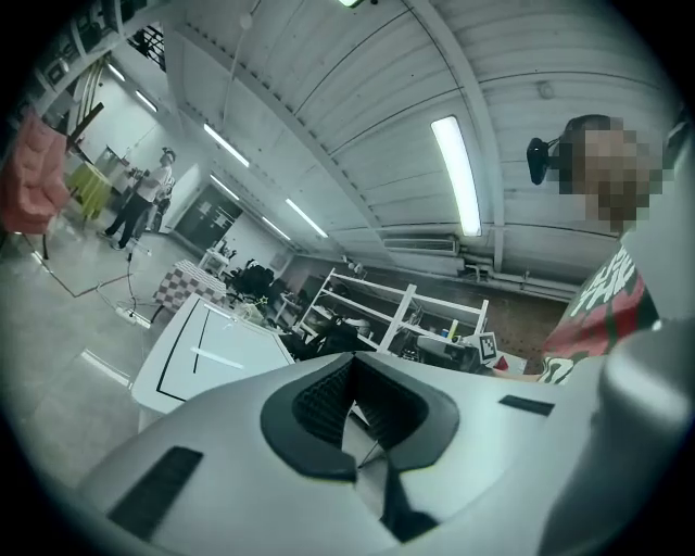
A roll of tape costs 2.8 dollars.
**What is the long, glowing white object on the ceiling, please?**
A ceiling light.

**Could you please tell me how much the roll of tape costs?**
2.8 dollars.

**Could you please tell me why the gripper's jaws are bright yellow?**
The gripper's jaws are actually black, not bright yellow.

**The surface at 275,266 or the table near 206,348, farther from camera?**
the surface at 275,266

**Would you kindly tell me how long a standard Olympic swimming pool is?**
50 metres.

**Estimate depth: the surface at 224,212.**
around 4.72 metres

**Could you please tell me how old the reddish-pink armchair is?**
The photo can't show its age.

